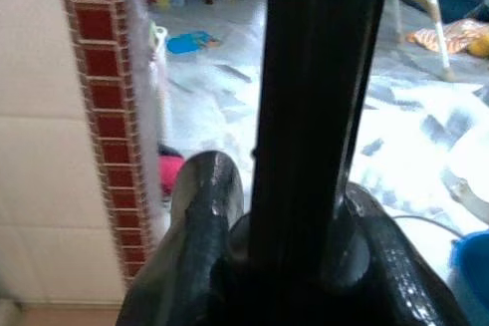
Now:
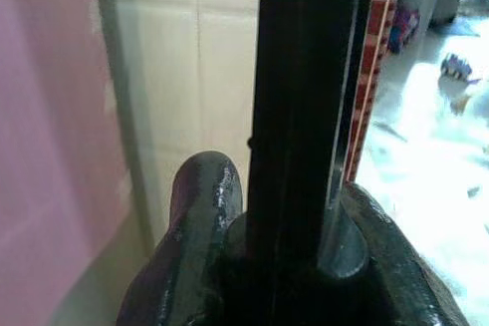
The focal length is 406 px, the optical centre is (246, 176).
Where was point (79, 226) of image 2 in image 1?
out of view
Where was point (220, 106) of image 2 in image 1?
out of view
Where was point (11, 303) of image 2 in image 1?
out of view
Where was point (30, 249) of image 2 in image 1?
out of view
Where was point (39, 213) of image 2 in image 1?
out of view
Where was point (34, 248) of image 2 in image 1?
out of view
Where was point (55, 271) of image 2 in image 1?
out of view
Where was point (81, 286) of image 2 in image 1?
out of view
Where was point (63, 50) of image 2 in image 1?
out of view
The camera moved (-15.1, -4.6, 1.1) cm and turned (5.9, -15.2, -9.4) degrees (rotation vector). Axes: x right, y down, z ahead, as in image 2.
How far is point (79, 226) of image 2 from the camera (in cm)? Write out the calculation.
In image 1: out of view, so can't triangulate
Estimated depth: about 48.7 cm
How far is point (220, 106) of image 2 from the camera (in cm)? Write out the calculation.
In image 1: out of view, so can't triangulate
Estimated depth: about 59.9 cm
